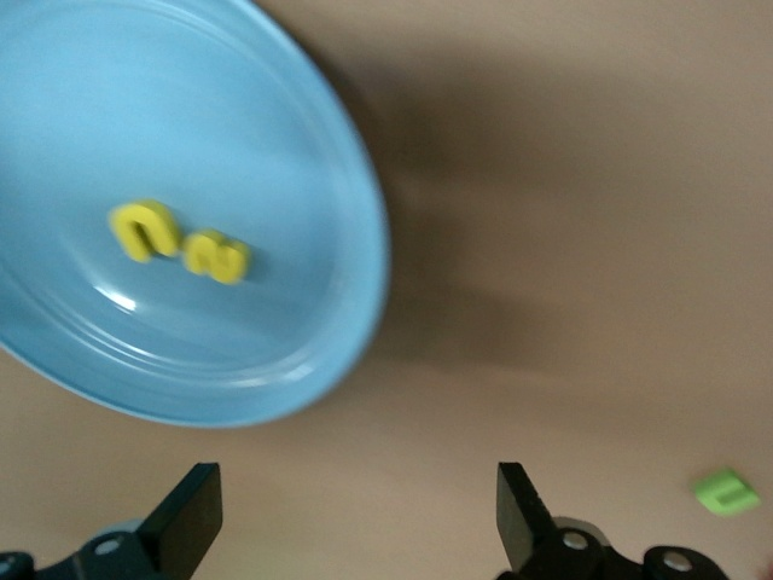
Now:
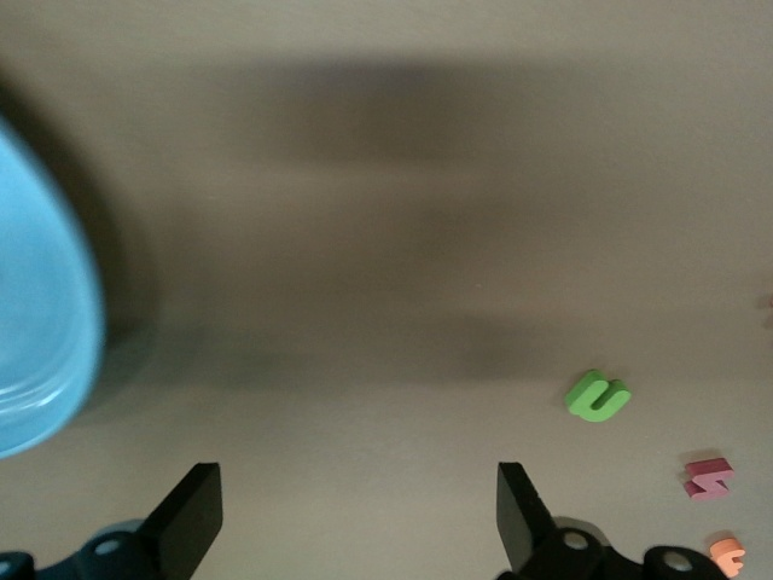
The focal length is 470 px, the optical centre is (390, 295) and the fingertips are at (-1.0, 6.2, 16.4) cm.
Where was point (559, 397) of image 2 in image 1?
[690, 484]
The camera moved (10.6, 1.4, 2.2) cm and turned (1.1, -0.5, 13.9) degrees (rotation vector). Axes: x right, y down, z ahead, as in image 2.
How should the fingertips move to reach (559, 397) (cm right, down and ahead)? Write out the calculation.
Same point in image 1: (690, 484)
Lens distortion: small
With the camera's turn undone = (690, 484) rotated by (-1.1, 0.5, -13.9) degrees = (736, 416)
Shift in x = 736 - 559 = 177 px
Pixels from centre = 736 - 390 = 346 px
Depth = (focal length * move right - pixels from centre * move ahead) / shift = (470 * 10.6 - 346 * 2.2) / 177 = (4982 - 761.2) / 177 = 4220.8 / 177 = 23.8 cm
Right of the camera = (x - centre x) * depth / focal length = (559 - 390) * 23.8 / 470 = 8.6 cm
Down from the camera = (y - centre y) * depth / focal length = (397 - 295) * 23.8 / 470 = 5.2 cm
Offset = (right, down, depth) - fingertips = (8.6, 5.2, 23.8) - (-1.0, 6.2, 16.4) = (9.6, -1.0, 7.4) cm
Would closing now pinch that exact spot? no
